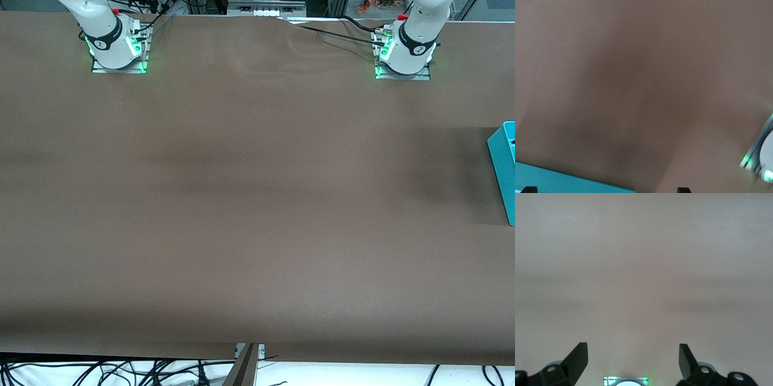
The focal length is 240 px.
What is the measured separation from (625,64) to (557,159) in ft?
0.692

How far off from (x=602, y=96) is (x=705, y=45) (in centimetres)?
21.7

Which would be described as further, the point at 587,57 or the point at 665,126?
the point at 665,126

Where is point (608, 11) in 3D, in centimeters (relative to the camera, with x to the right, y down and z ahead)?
(-5.8, -13.7, 37.8)

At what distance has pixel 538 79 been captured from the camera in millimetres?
366

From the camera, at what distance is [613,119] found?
433 mm

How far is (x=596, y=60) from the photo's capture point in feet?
1.287

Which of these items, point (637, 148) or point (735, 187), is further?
point (735, 187)

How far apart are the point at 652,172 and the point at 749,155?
240 mm

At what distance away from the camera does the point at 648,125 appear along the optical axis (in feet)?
1.514

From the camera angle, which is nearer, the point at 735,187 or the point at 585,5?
the point at 585,5

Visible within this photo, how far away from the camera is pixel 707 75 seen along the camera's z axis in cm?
47.9

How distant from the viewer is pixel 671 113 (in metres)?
0.472

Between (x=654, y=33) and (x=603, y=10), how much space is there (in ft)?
0.313

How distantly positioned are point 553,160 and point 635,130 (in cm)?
16.2

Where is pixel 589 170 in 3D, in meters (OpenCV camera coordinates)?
(-0.105, 0.142, 0.442)

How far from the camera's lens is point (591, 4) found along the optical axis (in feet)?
1.200

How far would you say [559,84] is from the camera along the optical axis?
0.380 meters

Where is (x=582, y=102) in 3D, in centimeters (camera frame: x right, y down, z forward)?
(-10.7, 1.0, 40.3)

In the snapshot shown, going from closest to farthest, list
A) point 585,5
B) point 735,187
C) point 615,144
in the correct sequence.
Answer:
point 585,5 < point 615,144 < point 735,187

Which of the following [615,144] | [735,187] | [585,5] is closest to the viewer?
[585,5]

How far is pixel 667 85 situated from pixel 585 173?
9.08 inches

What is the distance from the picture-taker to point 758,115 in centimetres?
54.7
